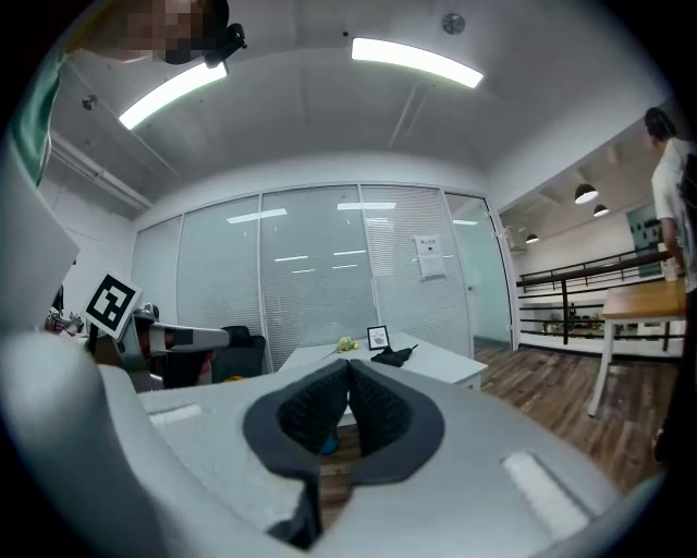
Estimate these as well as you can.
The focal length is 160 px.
1. what depth is the spot at 400,306 at
No need to be exact.
It's 1.6 metres away.
2. Could you estimate how far the umbrella at 393,356 is from the camera? No need to be exact.
Depth: 0.8 metres.
3. The spot at 428,284: less than 3 metres from camera?
yes
4. i need the depth for the spot at 420,305
No need to be exact.
Depth: 1.6 metres.
5. Measure how far the spot at 211,287 and the umbrella at 393,356 are from each other. No need to be exact.
Approximately 1.8 metres.
